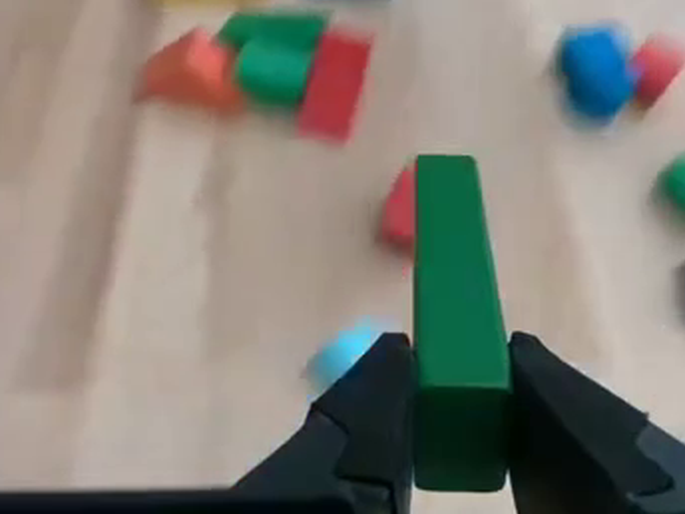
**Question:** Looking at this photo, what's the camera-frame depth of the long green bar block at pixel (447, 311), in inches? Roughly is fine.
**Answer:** 4

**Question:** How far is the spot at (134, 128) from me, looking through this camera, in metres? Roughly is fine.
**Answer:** 0.35

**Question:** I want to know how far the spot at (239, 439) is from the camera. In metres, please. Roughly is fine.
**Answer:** 0.27

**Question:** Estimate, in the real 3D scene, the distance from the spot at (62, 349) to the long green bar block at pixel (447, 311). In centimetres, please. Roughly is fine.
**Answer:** 23

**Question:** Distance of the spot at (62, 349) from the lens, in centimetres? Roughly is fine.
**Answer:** 29

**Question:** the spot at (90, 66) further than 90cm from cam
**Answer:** no

